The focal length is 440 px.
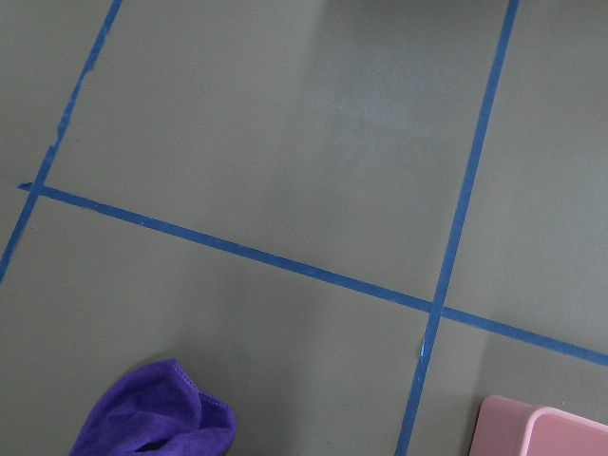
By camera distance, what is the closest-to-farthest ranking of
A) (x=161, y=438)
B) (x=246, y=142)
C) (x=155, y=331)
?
(x=161, y=438), (x=155, y=331), (x=246, y=142)

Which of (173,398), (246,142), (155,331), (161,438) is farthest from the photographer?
(246,142)

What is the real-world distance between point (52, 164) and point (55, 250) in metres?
0.086

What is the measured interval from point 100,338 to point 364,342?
0.242 m

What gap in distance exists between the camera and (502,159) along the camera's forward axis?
1.405 feet

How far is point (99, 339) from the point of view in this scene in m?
0.403

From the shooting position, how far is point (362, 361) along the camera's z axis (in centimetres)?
39.6

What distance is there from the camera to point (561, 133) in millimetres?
432

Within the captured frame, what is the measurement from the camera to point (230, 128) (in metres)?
0.437

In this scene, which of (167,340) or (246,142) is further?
(246,142)

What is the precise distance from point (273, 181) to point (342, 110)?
0.329ft

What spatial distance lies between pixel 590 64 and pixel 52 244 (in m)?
0.562

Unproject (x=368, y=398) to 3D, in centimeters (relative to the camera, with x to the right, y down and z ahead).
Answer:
(5.6, 15.3, 39.1)

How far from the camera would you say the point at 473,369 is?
39.4 cm

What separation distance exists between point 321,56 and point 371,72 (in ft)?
0.177

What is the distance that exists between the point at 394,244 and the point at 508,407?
16.1 centimetres

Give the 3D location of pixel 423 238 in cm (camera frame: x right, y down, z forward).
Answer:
(11.2, 1.2, 41.5)

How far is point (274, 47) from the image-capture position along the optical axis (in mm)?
452

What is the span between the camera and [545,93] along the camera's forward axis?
0.440m

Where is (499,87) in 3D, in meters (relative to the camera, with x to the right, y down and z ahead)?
(0.195, -0.140, 0.441)

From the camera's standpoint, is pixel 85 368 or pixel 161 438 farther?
pixel 85 368

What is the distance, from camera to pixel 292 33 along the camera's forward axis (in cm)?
45.4
